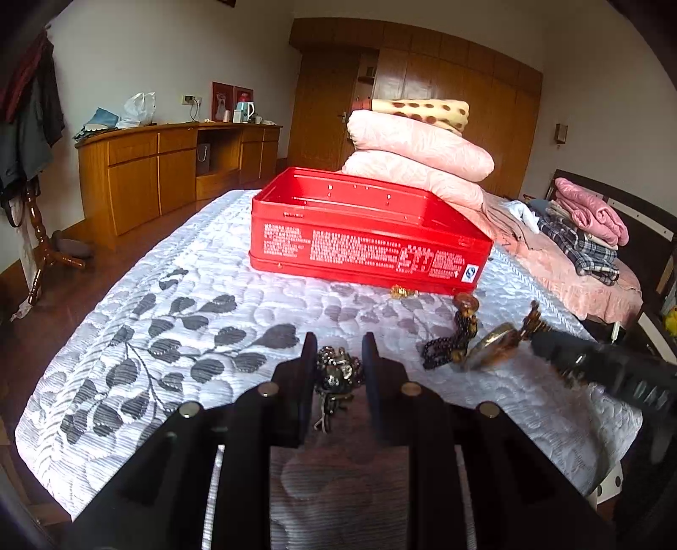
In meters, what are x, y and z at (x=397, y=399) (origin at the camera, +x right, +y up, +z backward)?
(0.018, -0.038, -0.074)

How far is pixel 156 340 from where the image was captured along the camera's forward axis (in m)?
0.141

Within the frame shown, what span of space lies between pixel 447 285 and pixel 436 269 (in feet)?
0.085

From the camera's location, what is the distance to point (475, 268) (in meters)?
0.243

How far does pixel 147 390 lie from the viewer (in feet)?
0.354

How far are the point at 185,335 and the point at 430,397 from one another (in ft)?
0.511

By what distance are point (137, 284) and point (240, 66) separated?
3110 mm

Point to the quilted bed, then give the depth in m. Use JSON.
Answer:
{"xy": [178, 305], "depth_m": 0.176}

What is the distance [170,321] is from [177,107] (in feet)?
7.769

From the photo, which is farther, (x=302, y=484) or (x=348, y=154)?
(x=348, y=154)

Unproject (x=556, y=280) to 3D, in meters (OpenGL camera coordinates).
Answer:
(0.888, -0.009, -0.794)

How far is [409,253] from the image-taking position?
0.233m

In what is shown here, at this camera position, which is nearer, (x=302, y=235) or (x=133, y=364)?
(x=133, y=364)

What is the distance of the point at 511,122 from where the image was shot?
2.462 metres

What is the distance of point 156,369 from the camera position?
122 mm

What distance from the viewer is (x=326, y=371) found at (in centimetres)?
11.2

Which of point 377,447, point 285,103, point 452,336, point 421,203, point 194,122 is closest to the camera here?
point 377,447

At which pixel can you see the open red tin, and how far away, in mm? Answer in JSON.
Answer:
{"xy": [364, 250], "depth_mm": 230}

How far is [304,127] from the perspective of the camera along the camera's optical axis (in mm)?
3621
